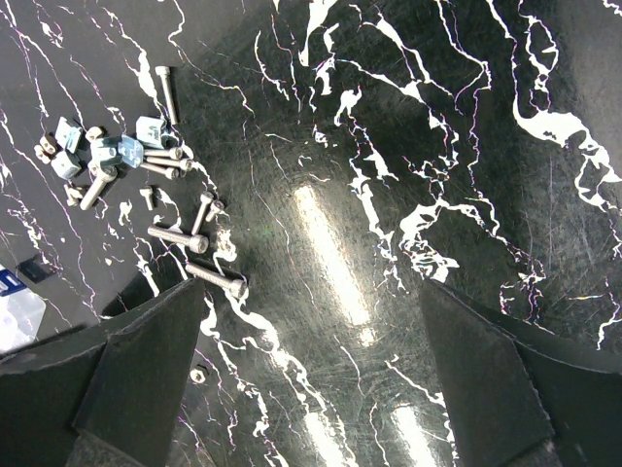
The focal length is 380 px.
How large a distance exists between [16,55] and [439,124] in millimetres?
302

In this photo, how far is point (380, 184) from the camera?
8.69 inches

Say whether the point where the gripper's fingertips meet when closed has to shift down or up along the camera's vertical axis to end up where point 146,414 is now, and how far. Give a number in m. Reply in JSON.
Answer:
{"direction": "down", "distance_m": 0.027}

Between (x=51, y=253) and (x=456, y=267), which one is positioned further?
(x=51, y=253)

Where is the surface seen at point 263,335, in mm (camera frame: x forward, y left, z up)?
(287, 38, -73)

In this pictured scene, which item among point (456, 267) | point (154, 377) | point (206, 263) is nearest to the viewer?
point (154, 377)

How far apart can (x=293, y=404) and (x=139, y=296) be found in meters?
0.155

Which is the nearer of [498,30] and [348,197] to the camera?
[498,30]

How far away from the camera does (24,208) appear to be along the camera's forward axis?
1.073 ft

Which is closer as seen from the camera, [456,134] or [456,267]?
[456,134]

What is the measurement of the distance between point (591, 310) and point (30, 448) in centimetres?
24.5

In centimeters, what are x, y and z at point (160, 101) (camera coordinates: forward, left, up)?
(24.9, 10.1, 8.9)

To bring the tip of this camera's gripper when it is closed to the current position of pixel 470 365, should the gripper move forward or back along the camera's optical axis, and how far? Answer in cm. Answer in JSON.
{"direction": "back", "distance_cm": 4.8}

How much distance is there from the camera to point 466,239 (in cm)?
21.5

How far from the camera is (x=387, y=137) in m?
0.211

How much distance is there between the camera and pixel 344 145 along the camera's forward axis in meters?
0.220

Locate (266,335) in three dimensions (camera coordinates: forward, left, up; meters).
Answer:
(0.286, 0.036, -0.073)

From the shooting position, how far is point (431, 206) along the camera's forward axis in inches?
8.48

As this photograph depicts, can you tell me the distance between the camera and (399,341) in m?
0.251

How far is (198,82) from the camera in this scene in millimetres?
236

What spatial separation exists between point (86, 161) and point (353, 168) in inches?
8.17

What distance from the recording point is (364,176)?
222mm

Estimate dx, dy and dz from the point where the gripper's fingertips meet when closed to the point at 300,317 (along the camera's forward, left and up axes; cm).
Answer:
(12.2, 0.8, -3.7)

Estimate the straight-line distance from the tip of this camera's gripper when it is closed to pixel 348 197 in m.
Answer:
0.094

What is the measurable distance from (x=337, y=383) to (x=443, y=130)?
18.9 cm

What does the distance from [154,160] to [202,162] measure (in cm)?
3.6

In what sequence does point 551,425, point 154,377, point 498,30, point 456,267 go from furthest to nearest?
1. point 456,267
2. point 498,30
3. point 154,377
4. point 551,425
